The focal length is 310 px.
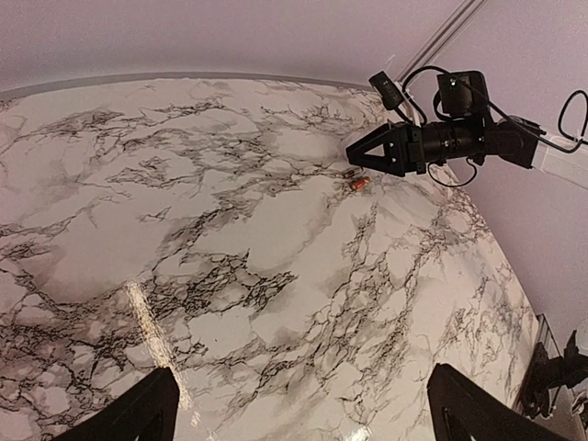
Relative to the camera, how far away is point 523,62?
20.47 inches

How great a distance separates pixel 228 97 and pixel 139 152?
0.562 ft

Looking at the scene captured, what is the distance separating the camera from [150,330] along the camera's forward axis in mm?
224

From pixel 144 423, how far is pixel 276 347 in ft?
0.690

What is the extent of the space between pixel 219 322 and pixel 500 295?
55.1cm

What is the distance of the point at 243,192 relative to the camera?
0.344 meters

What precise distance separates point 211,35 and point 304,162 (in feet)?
0.806

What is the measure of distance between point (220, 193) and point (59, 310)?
0.663 feet

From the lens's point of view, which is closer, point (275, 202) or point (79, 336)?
point (79, 336)

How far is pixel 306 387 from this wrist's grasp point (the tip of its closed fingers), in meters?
0.196

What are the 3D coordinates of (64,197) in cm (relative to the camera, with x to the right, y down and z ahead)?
(-22.2, -2.8, 23.5)

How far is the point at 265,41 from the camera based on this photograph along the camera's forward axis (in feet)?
1.511

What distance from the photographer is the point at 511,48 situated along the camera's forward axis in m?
0.529

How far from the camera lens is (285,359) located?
0.884 ft

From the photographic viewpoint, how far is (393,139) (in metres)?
0.386

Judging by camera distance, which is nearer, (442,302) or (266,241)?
(266,241)

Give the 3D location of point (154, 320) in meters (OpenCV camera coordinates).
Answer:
(-0.120, 0.077, 0.231)

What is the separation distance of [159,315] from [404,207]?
401 millimetres

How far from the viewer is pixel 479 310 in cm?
46.4

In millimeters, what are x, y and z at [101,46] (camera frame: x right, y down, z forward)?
(-264, -240, 306)

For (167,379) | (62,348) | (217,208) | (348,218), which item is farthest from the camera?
(348,218)

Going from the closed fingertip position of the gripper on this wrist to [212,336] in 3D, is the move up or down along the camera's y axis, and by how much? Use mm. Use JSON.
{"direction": "down", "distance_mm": 41}

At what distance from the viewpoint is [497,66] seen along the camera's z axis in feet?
1.871

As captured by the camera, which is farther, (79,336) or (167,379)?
(79,336)

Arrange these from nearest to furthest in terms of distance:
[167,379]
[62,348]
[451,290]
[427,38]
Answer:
[167,379]
[62,348]
[451,290]
[427,38]

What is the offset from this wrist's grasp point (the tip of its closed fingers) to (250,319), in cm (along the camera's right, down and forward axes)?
(-4.6, 3.1, 18.1)

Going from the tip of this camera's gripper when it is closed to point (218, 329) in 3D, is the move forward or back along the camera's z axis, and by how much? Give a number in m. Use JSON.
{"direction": "forward", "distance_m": 0.161}
